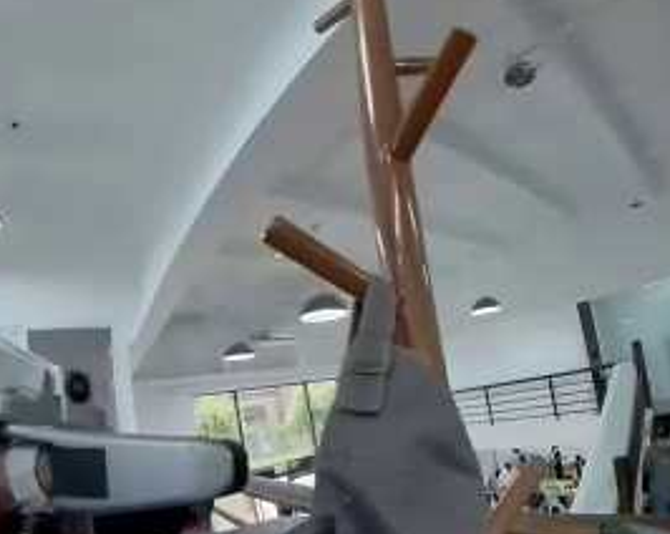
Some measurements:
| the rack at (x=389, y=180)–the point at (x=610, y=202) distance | 426 cm |
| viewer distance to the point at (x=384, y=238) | 26 cm |
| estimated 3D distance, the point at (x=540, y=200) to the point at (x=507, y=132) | 117 cm |
